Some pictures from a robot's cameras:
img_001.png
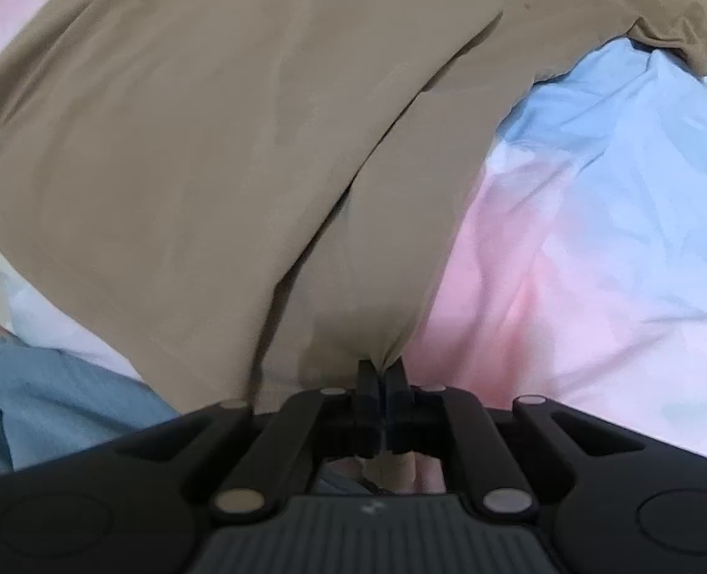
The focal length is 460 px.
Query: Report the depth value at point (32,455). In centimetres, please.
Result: 20.1 centimeters
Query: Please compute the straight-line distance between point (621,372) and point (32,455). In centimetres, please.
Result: 31.4 centimeters
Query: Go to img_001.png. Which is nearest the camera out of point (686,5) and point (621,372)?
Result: point (621,372)
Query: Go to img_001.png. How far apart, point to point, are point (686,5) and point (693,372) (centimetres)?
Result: 30.0 centimeters
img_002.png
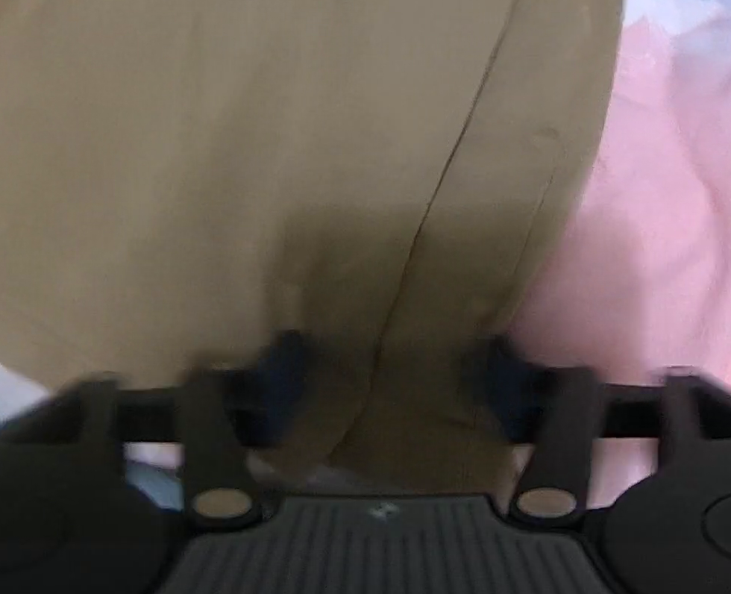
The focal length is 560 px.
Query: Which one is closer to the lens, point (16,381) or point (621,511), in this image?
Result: point (621,511)
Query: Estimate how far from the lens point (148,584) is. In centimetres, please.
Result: 4.8 centimeters
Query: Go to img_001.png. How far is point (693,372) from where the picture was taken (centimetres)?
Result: 19.4 centimeters
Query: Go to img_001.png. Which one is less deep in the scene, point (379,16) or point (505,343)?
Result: point (505,343)
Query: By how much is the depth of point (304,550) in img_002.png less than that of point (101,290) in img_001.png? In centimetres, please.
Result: 15.1 centimeters
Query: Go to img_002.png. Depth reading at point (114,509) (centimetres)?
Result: 5.7 centimeters
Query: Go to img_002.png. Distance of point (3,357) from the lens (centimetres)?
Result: 16.8 centimeters
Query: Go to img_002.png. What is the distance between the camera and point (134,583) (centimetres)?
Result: 4.8 centimeters
